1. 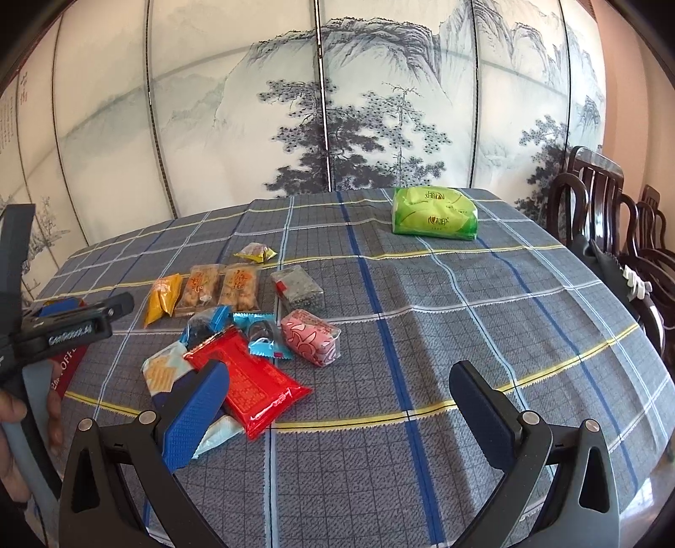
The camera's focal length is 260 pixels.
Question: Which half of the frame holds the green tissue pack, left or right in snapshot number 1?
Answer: right

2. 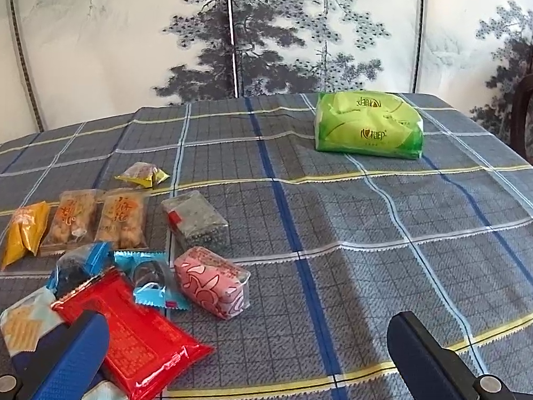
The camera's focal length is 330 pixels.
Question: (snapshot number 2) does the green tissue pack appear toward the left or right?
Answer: right

